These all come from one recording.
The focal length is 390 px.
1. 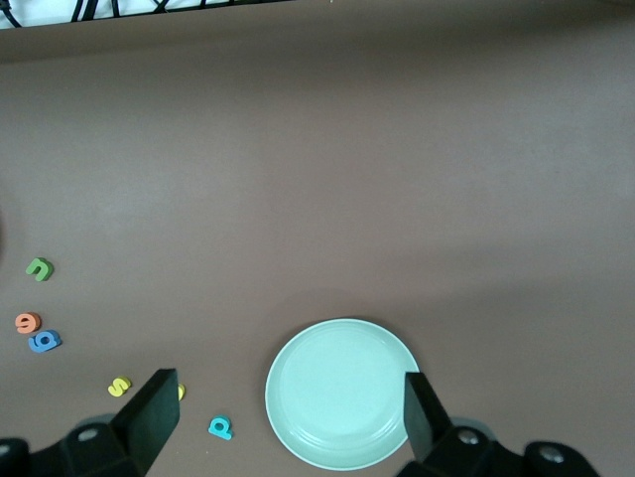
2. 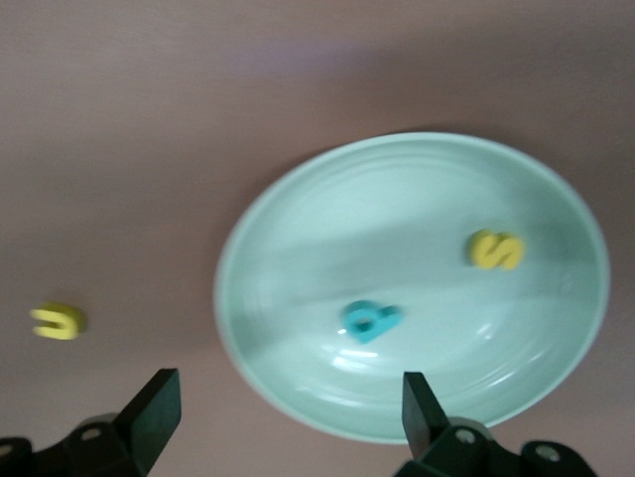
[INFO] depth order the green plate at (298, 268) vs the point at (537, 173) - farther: green plate at (298, 268)
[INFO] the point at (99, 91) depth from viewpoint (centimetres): 18.4
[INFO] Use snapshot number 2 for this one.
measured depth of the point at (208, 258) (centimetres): 22.4
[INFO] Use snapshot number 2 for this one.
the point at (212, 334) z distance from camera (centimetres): 25.1
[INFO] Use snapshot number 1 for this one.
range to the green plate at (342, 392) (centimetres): 50.0
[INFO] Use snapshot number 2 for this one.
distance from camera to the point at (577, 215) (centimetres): 17.5
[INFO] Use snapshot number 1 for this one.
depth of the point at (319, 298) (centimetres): 49.5
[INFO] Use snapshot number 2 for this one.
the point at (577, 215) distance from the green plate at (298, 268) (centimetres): 14.0
